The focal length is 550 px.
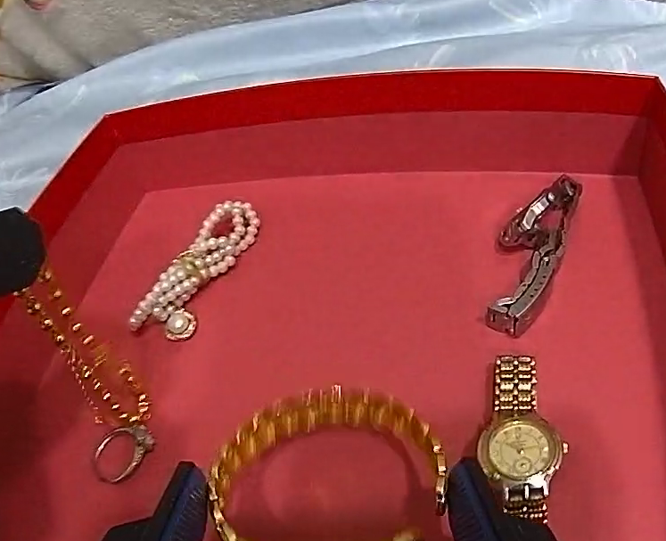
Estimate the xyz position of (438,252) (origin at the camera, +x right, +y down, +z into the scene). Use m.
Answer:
(0.038, -0.007, 0.198)

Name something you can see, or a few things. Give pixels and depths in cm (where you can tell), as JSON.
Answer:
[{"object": "ring", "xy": [121, 453]}, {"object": "gold chain", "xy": [84, 346]}, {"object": "pearl bracelet", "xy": [195, 270]}, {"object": "gold watch", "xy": [518, 439], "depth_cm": 13.1}, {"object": "silver watch", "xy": [538, 252], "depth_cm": 17.4}, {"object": "gold bangle", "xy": [324, 488]}]

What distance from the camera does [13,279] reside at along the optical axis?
107mm

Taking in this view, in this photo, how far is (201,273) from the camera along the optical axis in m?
0.20

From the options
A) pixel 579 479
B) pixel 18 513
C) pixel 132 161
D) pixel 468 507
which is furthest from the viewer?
pixel 132 161

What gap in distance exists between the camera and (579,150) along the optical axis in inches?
8.04

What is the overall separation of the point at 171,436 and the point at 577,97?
19.0 centimetres

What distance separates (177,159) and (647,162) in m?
0.20

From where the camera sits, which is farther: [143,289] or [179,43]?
[179,43]

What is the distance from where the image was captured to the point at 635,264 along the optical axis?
0.17 m

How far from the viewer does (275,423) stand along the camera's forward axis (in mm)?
155

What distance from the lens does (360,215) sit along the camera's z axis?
0.22 meters

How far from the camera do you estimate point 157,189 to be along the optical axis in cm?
26.5

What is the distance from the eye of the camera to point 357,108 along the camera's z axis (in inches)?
8.49

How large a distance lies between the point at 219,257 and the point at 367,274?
0.06 metres

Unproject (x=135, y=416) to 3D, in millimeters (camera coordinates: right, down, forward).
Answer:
(-66, 48, 172)

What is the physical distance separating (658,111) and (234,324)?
0.17m

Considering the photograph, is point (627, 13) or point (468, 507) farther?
point (627, 13)
